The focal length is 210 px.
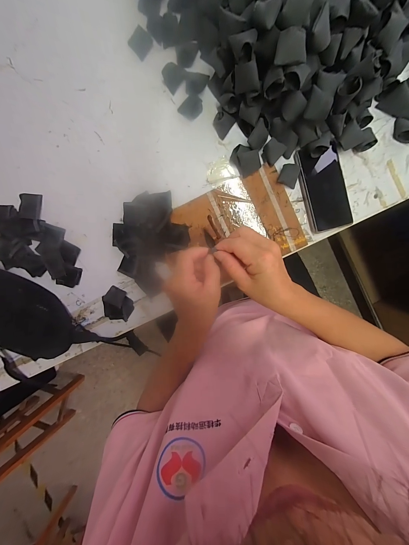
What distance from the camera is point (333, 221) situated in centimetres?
40.8

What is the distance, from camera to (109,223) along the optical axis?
448mm

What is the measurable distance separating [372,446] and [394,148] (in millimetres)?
487

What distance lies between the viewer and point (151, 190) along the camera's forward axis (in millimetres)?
425

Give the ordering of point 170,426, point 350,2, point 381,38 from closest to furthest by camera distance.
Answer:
1. point 170,426
2. point 350,2
3. point 381,38

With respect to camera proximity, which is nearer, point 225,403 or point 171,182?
point 225,403

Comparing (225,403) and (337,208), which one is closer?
(225,403)

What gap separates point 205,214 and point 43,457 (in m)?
2.287

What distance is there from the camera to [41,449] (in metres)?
1.623

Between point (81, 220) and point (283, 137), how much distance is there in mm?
439

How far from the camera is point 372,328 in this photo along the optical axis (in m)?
0.287

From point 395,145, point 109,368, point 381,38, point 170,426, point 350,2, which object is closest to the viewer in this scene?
point 170,426

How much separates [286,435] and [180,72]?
22.65 inches

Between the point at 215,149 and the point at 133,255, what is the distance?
0.879 ft

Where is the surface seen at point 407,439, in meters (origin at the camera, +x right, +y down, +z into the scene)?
(0.162, 0.134, 0.169)

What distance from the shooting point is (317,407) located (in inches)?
8.08

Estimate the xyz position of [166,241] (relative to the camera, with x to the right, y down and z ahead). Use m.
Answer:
(-0.076, -0.063, 0.427)

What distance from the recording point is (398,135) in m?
0.382

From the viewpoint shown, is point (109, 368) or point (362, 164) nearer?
point (362, 164)

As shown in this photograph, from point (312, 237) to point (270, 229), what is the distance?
0.087 metres

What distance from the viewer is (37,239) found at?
46.3cm

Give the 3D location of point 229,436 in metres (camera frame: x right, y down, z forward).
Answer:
(0.025, 0.170, 0.218)

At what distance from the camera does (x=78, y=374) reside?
138.0cm
